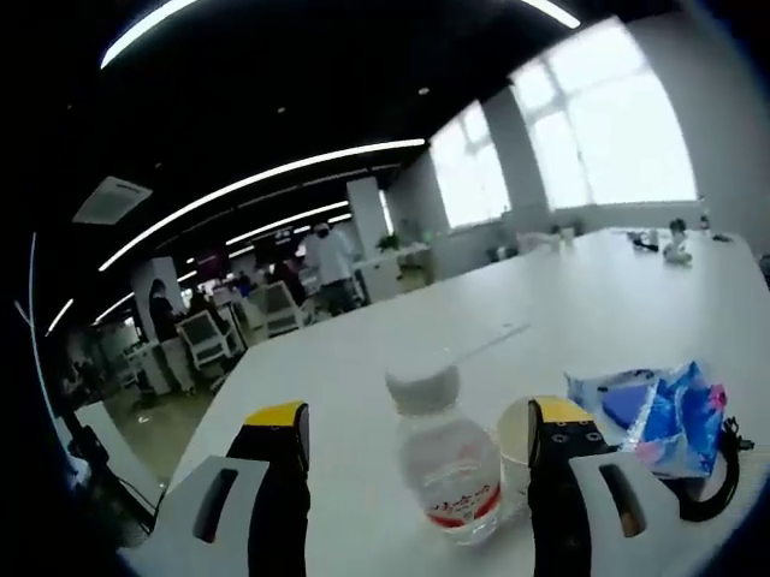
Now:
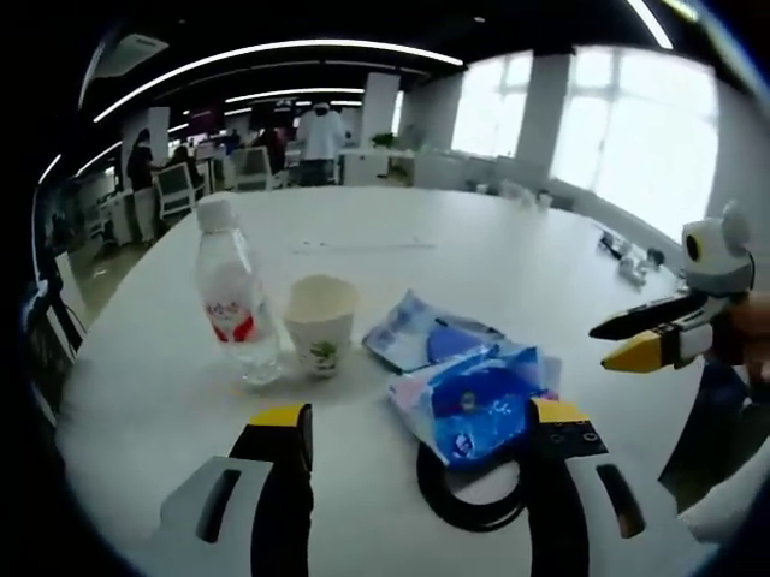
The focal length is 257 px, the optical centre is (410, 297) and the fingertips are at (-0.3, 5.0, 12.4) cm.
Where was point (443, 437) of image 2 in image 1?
[692, 464]
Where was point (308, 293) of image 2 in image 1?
[510, 424]
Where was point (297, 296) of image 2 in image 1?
[502, 431]
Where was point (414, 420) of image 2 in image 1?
[664, 471]
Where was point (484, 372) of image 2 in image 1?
[682, 401]
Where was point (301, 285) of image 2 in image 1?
[503, 419]
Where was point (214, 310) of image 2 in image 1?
[455, 504]
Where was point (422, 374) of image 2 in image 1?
[635, 437]
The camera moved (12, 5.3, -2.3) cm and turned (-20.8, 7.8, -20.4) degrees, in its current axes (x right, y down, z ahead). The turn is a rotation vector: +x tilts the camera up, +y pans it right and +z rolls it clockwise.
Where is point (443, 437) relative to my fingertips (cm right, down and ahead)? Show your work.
Match in image 1: (692, 464)
Lens distortion: too large to triangulate
Estimated depth ~ 15.8 cm
Right of the camera ~ 2.2 cm
Down from the camera ~ 9.7 cm
Offset = (right, down, depth) - fingertips = (2.2, 9.7, 15.8) - (-0.3, 5.0, 12.4) = (2.5, 4.7, 3.4) cm
Is that point where the fingertips would close? no
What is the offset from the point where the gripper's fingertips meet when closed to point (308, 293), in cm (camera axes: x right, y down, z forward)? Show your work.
Match in image 1: (510, 424)
Lens distortion: too large to triangulate
Estimated depth ~ 23.1 cm
Right of the camera ~ -9.8 cm
Down from the camera ~ -0.3 cm
Offset = (right, down, depth) - fingertips = (-9.8, -0.3, 23.1) - (-0.3, 5.0, 12.4) = (-9.5, -5.3, 10.7) cm
Is that point where the fingertips would close? no
